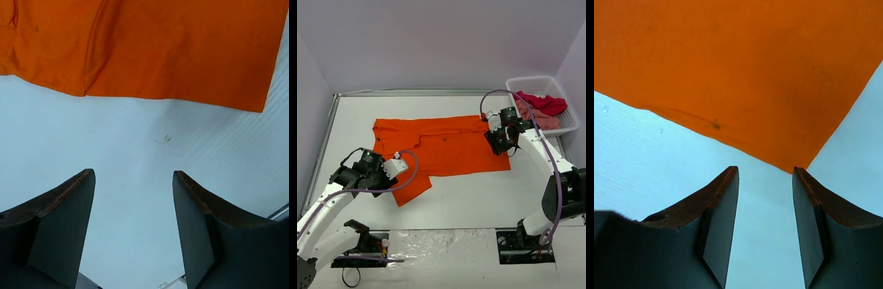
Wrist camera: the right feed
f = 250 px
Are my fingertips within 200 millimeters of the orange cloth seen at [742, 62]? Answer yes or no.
yes

